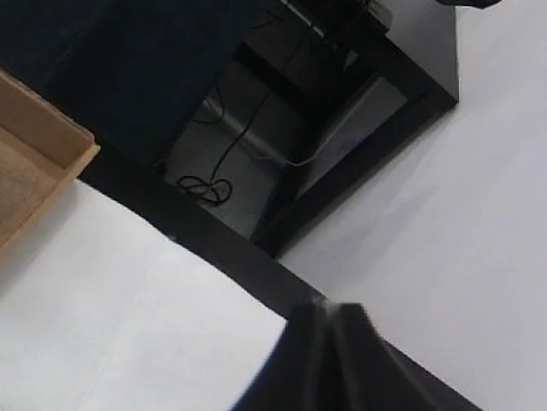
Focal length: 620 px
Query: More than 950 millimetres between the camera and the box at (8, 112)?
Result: nope
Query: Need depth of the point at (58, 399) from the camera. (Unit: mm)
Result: 393 millimetres
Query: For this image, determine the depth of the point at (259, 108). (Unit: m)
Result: 2.140 metres
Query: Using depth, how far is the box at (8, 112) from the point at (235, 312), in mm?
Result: 233 millimetres
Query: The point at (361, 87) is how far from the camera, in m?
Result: 1.995 metres
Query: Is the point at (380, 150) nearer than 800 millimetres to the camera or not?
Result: nope
